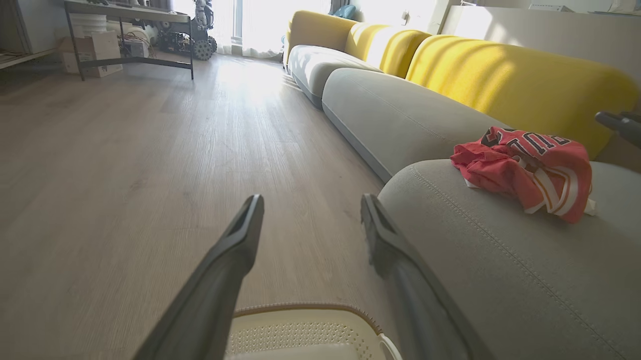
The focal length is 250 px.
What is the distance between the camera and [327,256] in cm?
72.0

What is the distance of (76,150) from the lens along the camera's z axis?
37.09 inches

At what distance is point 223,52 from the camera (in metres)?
3.467

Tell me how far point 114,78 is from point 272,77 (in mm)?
1392

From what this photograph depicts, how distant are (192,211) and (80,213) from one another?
12.08 inches

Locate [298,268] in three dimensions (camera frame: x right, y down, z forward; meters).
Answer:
(-0.056, 0.265, 0.669)

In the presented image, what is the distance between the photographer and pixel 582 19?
3.541ft

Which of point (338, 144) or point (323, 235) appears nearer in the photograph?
point (323, 235)

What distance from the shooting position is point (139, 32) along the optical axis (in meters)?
2.360

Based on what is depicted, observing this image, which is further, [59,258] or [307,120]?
[307,120]

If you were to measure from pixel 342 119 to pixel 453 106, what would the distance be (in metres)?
0.583

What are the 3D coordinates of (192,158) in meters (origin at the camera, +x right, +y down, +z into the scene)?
(-0.540, -0.059, 1.040)

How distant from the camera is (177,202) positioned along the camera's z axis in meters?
0.803

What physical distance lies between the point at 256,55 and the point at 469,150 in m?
3.739

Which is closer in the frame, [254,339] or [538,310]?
[538,310]

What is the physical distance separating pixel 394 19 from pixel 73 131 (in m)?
2.754

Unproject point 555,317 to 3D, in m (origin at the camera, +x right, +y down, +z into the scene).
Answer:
(0.317, 0.194, 0.306)

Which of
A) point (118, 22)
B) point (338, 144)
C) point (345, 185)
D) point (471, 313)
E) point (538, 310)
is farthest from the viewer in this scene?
point (118, 22)

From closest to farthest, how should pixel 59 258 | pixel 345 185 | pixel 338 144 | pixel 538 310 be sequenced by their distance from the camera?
pixel 538 310 → pixel 59 258 → pixel 345 185 → pixel 338 144

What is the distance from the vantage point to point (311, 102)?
206.9 centimetres

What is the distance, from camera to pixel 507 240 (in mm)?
386

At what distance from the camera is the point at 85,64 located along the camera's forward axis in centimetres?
158.2

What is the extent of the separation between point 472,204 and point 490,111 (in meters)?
0.971
